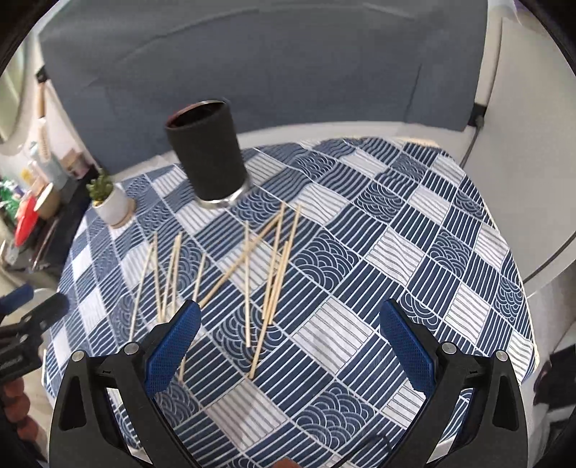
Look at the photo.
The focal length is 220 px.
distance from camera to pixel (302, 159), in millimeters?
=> Its depth is about 431 mm.
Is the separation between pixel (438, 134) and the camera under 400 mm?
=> No
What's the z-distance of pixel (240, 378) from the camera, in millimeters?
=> It's about 223 mm away.
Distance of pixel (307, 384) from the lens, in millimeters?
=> It's 215 mm away.
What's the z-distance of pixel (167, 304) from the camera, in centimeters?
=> Roughly 28.4 cm.
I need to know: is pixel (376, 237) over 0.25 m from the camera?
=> Yes
